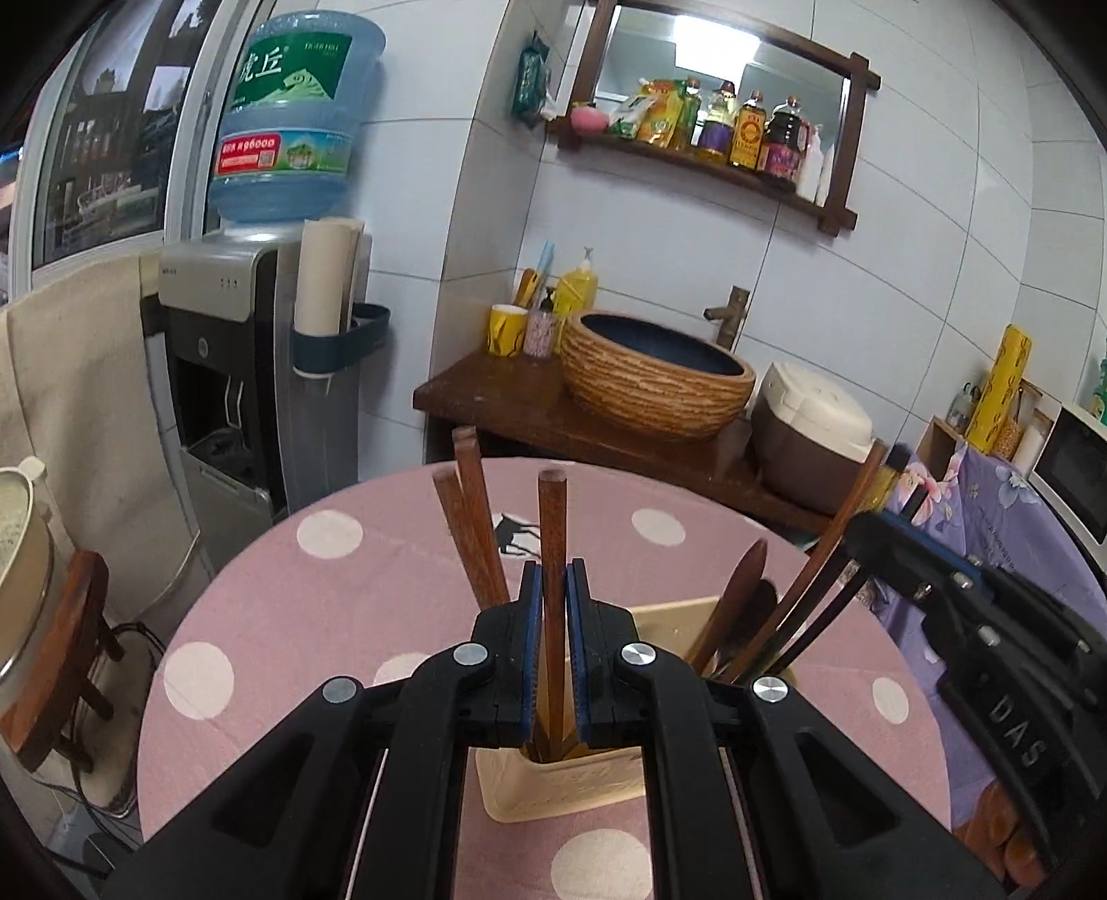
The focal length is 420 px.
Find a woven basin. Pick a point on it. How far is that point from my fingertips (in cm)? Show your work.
Where the fingertips would meet: pixel (553, 574), depth ≈ 13.1 cm
Woven basin: pixel (655, 379), depth ≈ 63.1 cm
Forward = object depth − fingertip depth = 63.1 − 13.1 = 50.0 cm
Right of the fingertips ≈ 15.5 cm
Down from the fingertips ≈ -16.4 cm
Distance = √(forward² + right² + down²) = √(50.0² + 15.5² + (-16.4)²) = 54.9 cm
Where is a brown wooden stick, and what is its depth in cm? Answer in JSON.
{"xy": [467, 451], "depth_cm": 13.0}
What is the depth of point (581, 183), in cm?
86.7
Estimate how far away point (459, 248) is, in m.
0.680
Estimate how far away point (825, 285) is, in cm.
83.4
